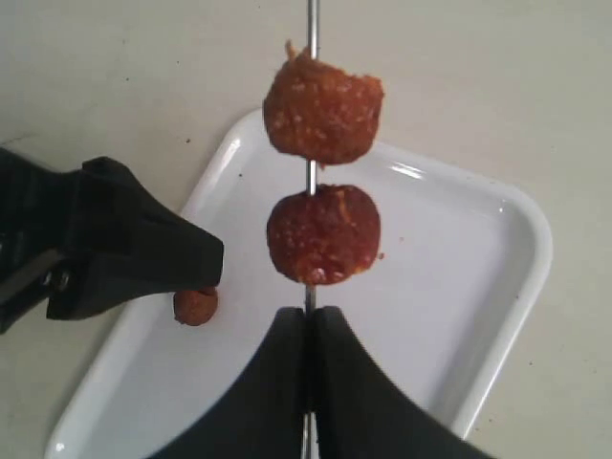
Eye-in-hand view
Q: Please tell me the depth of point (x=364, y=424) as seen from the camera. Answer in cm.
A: 6.9
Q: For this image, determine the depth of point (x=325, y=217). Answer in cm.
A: 10.2
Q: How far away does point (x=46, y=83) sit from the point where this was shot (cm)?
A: 43.6
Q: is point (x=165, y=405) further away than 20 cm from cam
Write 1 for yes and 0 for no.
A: 1
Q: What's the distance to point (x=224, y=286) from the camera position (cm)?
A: 26.5
